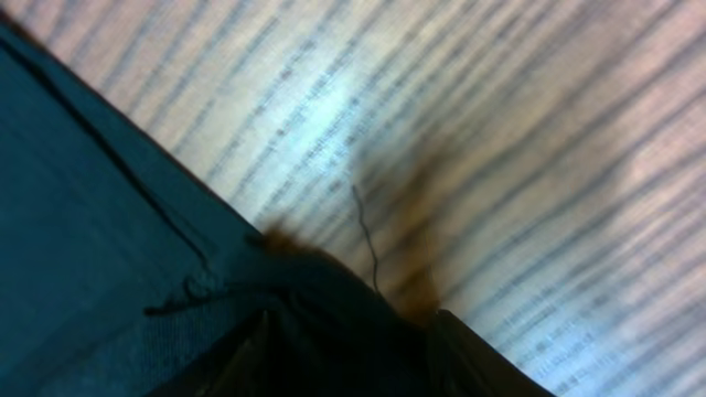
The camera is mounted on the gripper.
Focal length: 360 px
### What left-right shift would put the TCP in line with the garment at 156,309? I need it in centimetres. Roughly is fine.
Left: 6 centimetres

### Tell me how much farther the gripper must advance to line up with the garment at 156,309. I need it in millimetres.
15 millimetres

